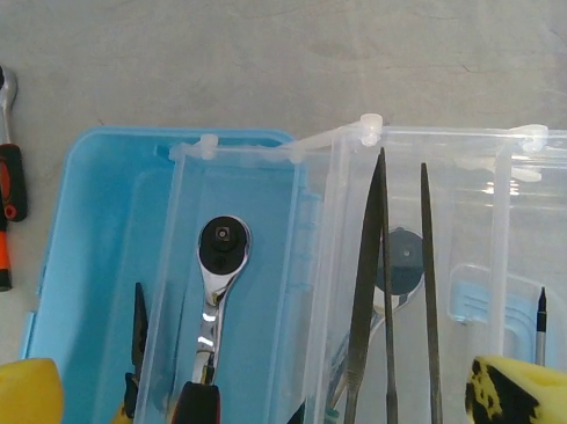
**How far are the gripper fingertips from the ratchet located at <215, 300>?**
0.130 metres.

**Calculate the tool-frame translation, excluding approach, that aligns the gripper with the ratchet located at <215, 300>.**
0.022 metres to the left and 0.064 metres down.

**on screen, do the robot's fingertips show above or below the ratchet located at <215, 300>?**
Below.

